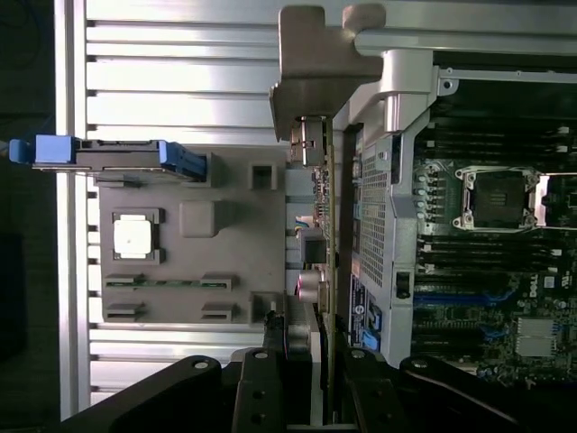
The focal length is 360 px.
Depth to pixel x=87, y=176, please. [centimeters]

41.8

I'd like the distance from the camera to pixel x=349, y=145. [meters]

0.402

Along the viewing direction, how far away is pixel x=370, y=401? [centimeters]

8.1

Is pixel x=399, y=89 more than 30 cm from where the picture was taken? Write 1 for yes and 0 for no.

0

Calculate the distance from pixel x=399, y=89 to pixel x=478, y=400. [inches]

8.6

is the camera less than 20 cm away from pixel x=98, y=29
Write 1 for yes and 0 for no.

0

